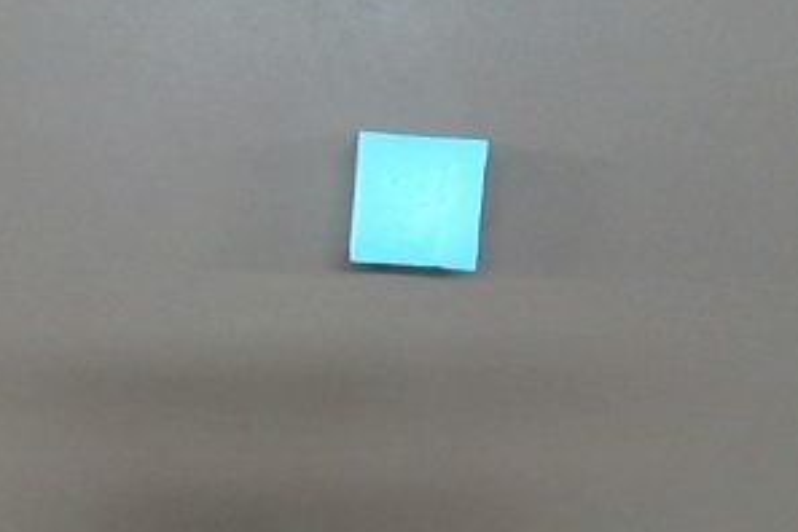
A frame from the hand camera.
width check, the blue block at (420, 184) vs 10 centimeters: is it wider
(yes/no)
No
